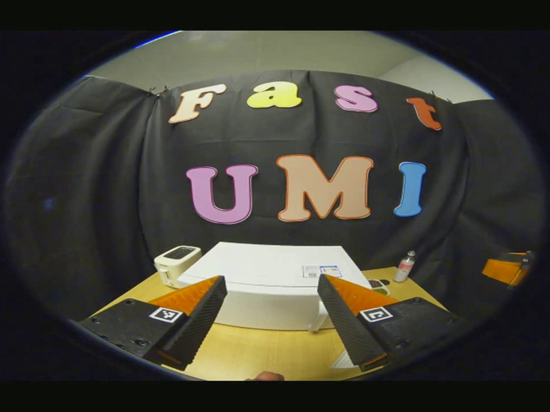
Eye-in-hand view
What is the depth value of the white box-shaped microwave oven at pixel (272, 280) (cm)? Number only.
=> 36.7
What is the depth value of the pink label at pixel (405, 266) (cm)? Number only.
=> 53.8
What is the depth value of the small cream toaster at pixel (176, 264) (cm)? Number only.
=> 54.7
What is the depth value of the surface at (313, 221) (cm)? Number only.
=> 67.3
